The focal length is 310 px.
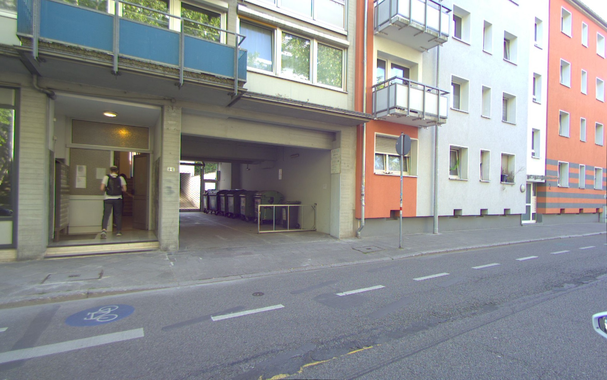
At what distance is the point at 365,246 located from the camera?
28.6 ft

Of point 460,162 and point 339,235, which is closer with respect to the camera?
point 339,235

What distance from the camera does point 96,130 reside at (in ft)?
28.9

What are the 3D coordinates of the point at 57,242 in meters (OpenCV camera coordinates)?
(-5.40, 1.05, 6.77)

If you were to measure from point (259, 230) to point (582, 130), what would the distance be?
2120cm

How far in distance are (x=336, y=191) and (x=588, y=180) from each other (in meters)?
19.6

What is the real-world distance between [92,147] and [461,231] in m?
12.7

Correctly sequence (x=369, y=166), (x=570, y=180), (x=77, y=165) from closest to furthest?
(x=77, y=165), (x=369, y=166), (x=570, y=180)

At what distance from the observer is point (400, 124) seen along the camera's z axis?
11219 mm

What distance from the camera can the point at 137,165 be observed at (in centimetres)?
984

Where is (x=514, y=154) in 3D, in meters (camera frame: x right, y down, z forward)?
(10.17, -1.76, 15.19)

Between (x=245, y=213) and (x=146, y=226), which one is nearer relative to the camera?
(x=146, y=226)

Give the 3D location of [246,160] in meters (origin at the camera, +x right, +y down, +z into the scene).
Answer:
(-3.16, -1.63, 16.48)

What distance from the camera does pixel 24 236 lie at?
6.16 m

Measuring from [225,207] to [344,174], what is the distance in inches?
358

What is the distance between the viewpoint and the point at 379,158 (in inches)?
445

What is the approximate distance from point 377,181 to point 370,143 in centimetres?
125

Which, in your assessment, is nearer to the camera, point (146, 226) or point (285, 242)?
point (285, 242)

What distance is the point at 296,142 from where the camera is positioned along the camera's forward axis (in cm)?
986

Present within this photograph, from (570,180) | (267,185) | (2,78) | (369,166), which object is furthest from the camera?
(570,180)

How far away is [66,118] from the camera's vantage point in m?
8.46

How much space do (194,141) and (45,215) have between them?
263 inches

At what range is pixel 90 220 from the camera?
877 cm
